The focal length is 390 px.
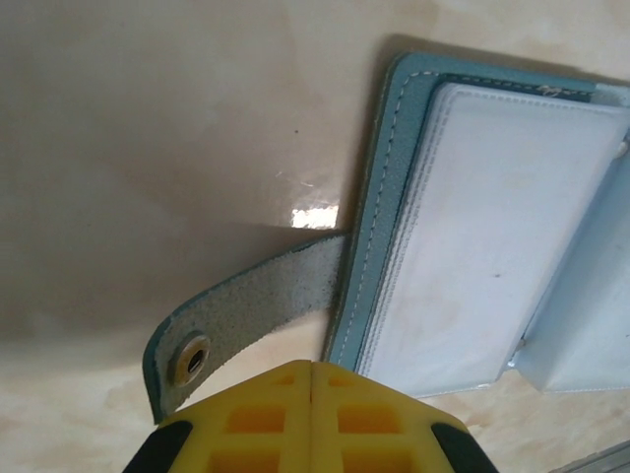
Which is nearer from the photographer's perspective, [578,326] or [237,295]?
[237,295]

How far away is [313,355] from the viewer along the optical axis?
0.374 ft

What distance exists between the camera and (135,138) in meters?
0.070

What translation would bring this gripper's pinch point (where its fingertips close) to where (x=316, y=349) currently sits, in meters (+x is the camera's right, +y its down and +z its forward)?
(0.002, -0.002, 0.019)

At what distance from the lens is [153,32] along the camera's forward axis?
63 mm

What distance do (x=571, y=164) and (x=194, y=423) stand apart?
0.104 m

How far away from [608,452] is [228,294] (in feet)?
0.998

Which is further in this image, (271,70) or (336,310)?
(336,310)

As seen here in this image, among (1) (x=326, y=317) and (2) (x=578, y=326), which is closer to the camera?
(1) (x=326, y=317)

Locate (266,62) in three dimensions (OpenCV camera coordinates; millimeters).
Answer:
(-8, -33, 71)

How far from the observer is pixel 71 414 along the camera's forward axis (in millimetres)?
95

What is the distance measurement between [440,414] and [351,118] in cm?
6.0

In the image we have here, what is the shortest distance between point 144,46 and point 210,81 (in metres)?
0.012

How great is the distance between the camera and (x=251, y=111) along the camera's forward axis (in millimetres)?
75

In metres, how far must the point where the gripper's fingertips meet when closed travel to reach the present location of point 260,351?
0.019

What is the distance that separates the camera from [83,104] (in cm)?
6.5

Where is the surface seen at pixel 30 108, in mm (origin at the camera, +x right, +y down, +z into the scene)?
(-46, -21, 63)

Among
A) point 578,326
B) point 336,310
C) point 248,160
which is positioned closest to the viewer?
point 248,160

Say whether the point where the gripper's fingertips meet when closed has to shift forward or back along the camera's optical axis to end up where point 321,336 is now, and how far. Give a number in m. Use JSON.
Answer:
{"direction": "forward", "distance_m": 0.018}

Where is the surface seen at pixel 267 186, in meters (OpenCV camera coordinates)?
(-0.009, -0.011, 0.083)

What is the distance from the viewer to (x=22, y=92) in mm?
62

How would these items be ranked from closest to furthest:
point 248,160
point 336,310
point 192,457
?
point 192,457 < point 248,160 < point 336,310

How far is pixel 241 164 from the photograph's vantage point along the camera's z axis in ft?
0.260

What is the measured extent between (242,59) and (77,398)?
88 millimetres

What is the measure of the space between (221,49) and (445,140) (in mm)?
49

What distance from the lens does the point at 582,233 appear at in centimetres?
11.7

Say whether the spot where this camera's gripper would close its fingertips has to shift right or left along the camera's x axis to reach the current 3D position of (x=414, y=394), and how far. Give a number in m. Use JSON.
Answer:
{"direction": "right", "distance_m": 0.034}
